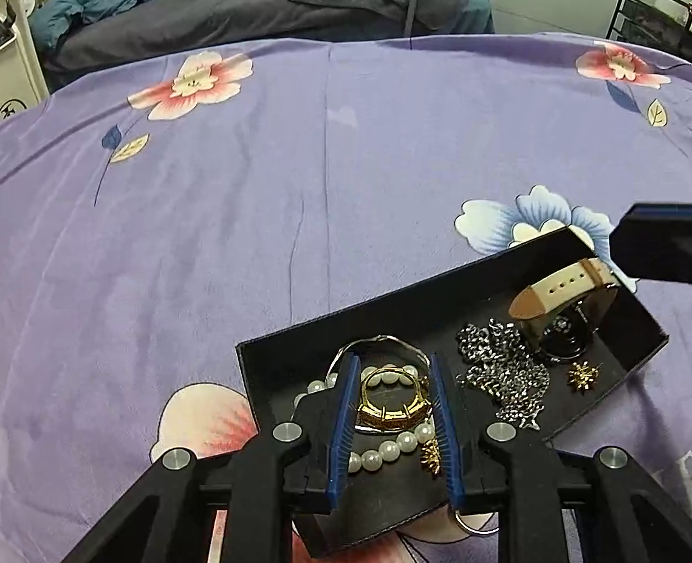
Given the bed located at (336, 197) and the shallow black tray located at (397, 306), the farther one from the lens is the bed.
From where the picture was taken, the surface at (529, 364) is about 184 millimeters away.
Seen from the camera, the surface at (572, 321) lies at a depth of 193 millimeters.
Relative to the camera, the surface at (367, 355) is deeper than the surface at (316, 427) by 101 millimeters.
